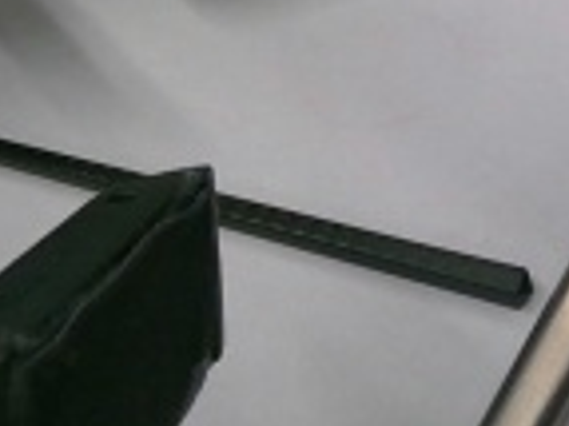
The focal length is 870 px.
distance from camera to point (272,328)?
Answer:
roughly 168 mm
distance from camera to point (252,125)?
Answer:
roughly 202 mm
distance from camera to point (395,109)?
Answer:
roughly 194 mm
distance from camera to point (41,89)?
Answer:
roughly 230 mm
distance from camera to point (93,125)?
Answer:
roughly 217 mm
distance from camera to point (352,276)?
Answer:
roughly 170 mm
